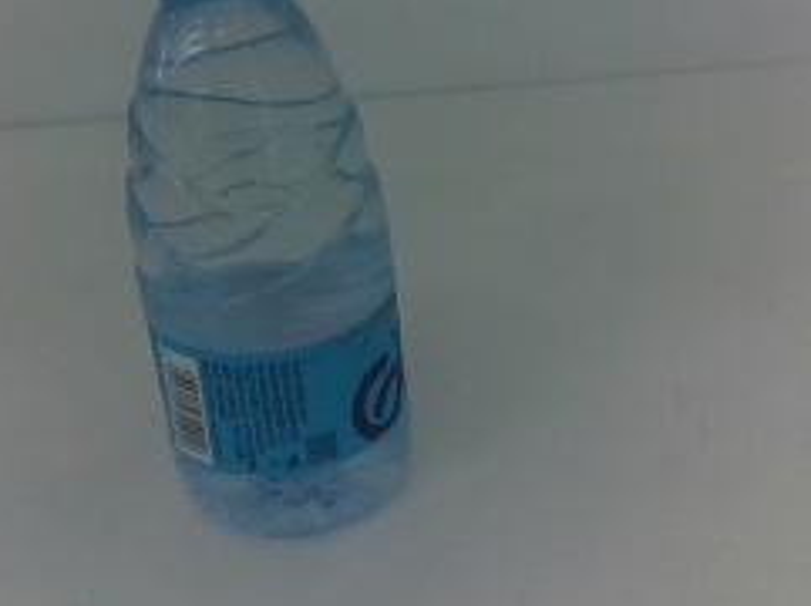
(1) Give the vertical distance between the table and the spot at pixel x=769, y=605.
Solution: 0.0 cm
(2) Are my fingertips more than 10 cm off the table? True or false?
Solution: true
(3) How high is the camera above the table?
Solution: 25.2 cm
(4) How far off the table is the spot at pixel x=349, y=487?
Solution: 1.7 cm
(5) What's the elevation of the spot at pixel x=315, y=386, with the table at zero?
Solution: 5.1 cm
